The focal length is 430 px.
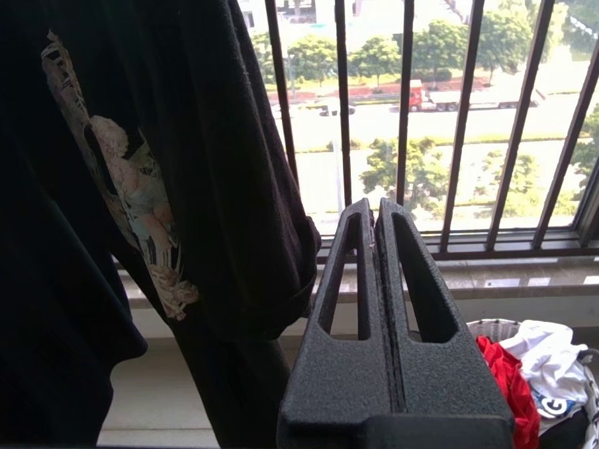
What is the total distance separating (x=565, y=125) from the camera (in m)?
0.916

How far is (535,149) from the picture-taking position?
37.95 inches

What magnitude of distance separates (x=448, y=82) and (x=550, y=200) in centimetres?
42.0

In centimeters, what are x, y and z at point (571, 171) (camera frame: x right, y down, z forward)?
(67.2, -13.2, 101.5)

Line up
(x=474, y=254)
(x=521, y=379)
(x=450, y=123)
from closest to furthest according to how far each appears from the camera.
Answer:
1. (x=521, y=379)
2. (x=450, y=123)
3. (x=474, y=254)

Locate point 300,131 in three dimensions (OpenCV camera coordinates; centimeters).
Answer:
(0.1, -21.0, 97.2)

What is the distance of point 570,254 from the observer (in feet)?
3.602

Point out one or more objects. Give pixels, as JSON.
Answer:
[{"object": "garment", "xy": [509, 384]}]

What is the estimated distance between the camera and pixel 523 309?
113.7 centimetres

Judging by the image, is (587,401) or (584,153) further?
(584,153)

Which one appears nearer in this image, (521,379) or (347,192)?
(521,379)

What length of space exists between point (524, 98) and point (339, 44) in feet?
1.320

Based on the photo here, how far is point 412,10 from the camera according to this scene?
0.770 m

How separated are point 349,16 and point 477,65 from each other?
273 mm

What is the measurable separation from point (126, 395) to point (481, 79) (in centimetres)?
127.7

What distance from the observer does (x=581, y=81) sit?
2.774 ft

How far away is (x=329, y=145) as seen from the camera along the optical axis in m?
0.992

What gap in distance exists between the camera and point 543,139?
3.094 feet
